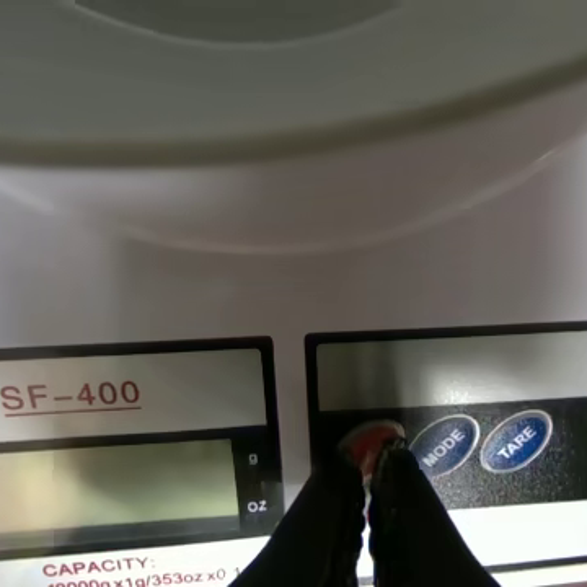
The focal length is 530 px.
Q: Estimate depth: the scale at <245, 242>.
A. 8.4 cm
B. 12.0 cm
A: A
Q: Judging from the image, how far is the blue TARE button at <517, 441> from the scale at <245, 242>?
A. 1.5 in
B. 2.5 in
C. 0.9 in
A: B
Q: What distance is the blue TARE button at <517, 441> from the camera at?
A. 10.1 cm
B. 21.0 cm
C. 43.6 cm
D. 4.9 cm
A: A
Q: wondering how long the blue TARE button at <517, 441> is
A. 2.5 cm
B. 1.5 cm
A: B
